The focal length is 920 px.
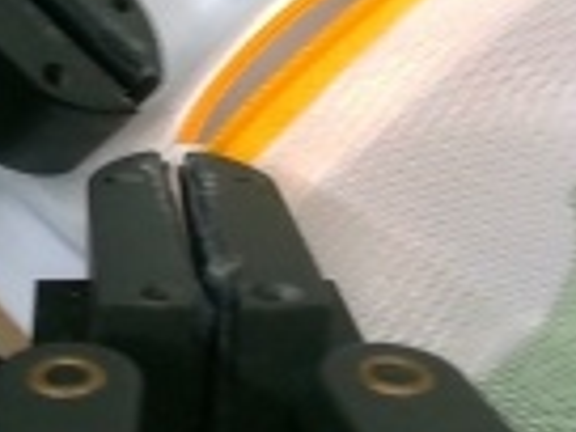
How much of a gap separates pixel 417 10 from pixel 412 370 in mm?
71

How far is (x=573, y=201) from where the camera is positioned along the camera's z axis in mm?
118

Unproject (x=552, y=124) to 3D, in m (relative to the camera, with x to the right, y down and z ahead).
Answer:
(0.032, -0.011, 0.123)

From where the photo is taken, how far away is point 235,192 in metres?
0.096

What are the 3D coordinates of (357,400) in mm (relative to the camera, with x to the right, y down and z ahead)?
(5, 14, 70)

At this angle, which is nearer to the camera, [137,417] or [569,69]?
[137,417]

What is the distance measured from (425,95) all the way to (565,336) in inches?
1.42

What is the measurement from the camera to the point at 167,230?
8.9 cm

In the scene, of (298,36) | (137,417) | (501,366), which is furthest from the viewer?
(298,36)

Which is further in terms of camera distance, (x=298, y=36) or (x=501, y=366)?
(x=298, y=36)

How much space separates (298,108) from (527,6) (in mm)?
33

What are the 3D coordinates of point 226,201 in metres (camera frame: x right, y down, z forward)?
(-0.006, -0.002, 0.094)

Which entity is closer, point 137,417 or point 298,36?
point 137,417

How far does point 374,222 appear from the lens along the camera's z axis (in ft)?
0.396

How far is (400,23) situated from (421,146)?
2.0 cm

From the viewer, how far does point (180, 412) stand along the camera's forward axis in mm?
78

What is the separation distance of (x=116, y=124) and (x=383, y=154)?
0.115 ft

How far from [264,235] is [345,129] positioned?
4.2 centimetres

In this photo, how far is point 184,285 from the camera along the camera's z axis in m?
0.080

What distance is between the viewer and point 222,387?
0.258ft

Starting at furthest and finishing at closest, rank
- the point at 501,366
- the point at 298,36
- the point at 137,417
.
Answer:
the point at 298,36 → the point at 501,366 → the point at 137,417

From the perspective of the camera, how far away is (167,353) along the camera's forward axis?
0.254 ft

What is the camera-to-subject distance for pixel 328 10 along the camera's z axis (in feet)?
0.444
